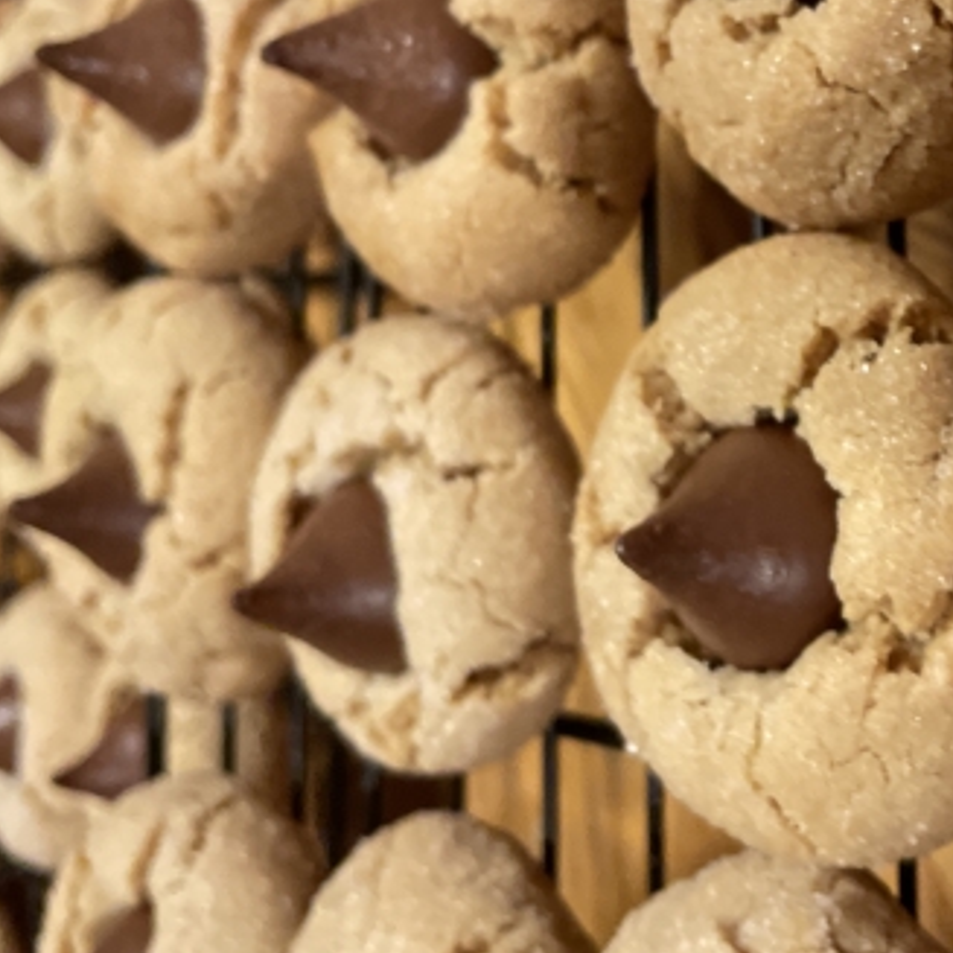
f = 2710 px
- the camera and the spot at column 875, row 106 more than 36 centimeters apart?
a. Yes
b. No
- b. No
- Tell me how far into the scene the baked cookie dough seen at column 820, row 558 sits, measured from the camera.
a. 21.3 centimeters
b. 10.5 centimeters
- a. 21.3 centimeters
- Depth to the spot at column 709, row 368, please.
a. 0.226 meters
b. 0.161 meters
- a. 0.226 meters
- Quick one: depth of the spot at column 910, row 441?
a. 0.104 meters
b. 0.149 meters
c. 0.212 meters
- c. 0.212 meters
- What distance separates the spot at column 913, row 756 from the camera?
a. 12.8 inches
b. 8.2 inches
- b. 8.2 inches
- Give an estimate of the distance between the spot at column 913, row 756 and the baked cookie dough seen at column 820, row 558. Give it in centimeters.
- 1.7 centimeters
